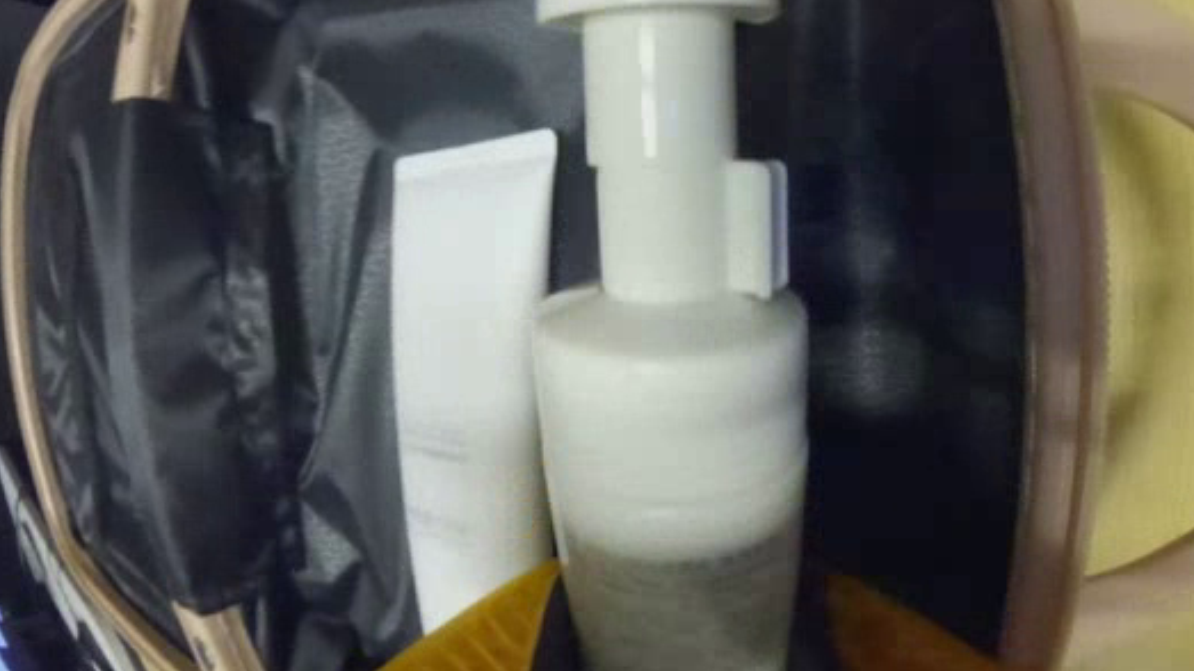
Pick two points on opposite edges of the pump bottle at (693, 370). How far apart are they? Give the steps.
Physical span ~ 3.7 cm
Opposite edges: (533, 370), (807, 370)
Span in the image = 807 - 533 = 274 px
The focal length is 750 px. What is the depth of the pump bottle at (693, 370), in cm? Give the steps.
Distance from the camera = focal length * physical span / span in the image = 750 * 3.7 / 274 = 10.1 cm
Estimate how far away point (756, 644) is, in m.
0.113
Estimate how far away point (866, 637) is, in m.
0.108
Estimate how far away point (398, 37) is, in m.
0.206
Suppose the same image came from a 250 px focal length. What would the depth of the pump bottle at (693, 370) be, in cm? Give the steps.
Distance from the camera = focal length * physical span / span in the image = 250 * 3.7 / 274 = 3.4 cm
